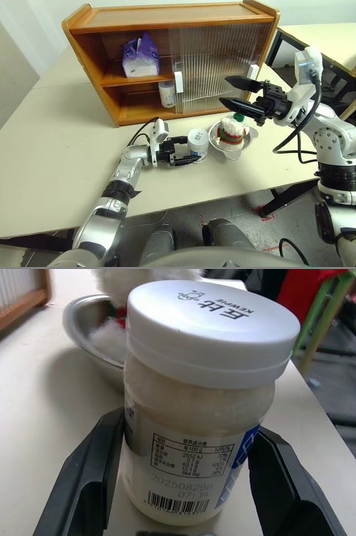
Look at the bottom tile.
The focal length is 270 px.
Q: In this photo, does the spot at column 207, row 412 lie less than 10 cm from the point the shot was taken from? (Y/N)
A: Y
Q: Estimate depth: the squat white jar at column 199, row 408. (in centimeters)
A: Approximately 7.5 cm.
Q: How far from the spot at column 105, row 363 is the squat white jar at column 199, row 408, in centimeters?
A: 11.4 cm or so.
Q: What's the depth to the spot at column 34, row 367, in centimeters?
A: I'd say 22.6 cm.
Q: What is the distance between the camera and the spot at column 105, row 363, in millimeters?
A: Somewhere near 172 mm.
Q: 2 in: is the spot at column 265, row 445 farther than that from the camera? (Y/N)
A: Y
